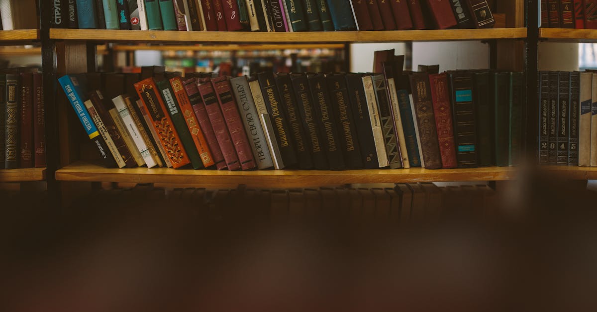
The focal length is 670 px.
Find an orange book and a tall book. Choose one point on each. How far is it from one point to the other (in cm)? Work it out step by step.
Orange book: at (162, 122), depth: about 145.0 cm
Tall book: at (426, 119), depth: about 144.3 cm
Offset in the image plane: about 56.6 cm
Depth offset = 145.0 - 144.3 = 0.7 cm
Distance = sqrt(offset in the image plane^2 + depth offset^2) = sqrt(56.6^2 + 0.7^2) = 56.6 cm
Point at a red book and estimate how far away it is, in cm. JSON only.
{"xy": [444, 119], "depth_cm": 144.4}
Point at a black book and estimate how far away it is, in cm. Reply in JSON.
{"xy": [326, 120], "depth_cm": 143.3}
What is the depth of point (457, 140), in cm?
145.4
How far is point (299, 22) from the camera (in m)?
1.427
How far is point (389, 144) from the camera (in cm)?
145.4
